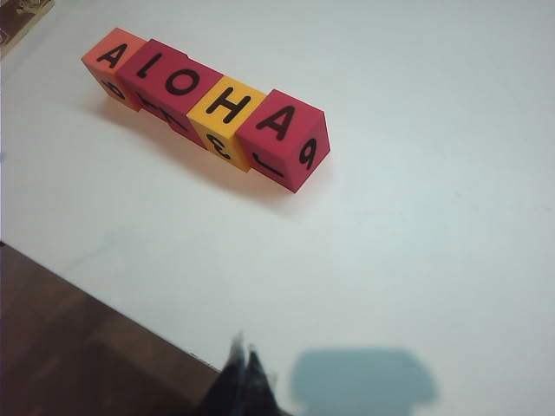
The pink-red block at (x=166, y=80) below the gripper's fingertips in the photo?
No.

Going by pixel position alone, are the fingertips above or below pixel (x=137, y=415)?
The fingertips appear above pixel (x=137, y=415) in the picture.

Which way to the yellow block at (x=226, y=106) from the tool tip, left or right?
Looks like left.

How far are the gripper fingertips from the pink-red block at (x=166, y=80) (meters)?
roughly 0.307 m

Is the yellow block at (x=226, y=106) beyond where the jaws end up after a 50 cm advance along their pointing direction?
no

